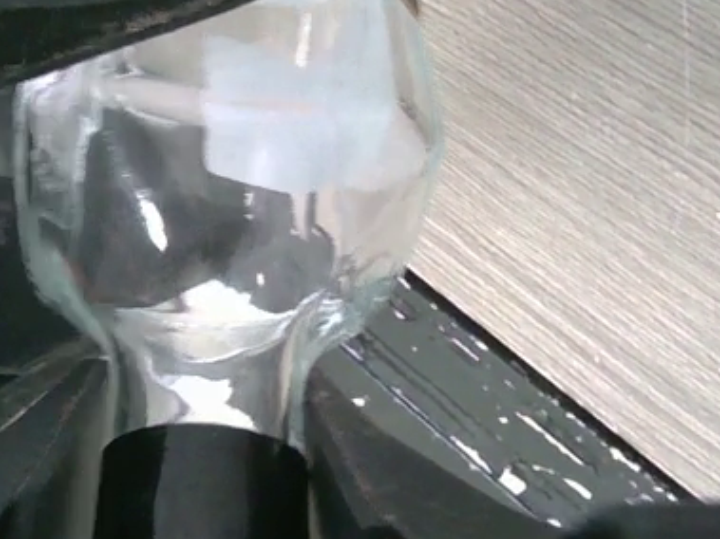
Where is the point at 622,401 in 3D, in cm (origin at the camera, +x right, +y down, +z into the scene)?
(12.4, 6.4, 42.6)

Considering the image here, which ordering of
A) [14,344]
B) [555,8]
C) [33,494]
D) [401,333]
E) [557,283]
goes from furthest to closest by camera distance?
[401,333] > [557,283] > [555,8] > [14,344] > [33,494]

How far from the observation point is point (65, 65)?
10.6cm

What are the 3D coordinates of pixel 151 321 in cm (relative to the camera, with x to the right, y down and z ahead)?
(-2.9, 0.7, 11.3)

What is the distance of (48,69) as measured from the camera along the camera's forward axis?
0.107 meters

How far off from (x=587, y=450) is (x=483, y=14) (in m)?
0.223

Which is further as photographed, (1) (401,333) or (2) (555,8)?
(1) (401,333)

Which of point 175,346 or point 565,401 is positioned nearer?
point 175,346

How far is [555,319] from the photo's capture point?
0.431 m

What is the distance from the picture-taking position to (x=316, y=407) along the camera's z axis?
4.51 inches

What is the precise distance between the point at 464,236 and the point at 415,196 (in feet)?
1.045

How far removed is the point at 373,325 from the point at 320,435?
0.375 m

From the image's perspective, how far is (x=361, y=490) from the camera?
0.085m

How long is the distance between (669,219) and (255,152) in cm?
31.6

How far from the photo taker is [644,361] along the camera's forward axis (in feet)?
1.366

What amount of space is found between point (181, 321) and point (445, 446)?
1.257 feet

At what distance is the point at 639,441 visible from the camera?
1.406 ft

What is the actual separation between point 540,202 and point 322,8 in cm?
31.2

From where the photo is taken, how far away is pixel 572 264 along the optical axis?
419 millimetres

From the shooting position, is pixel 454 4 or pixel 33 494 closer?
pixel 33 494

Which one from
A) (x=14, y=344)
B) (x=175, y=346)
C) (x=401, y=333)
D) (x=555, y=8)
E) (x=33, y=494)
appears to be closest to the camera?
(x=33, y=494)

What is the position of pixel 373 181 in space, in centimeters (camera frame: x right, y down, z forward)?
(0.1, -1.3, 11.9)

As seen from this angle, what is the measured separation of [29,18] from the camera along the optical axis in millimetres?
100
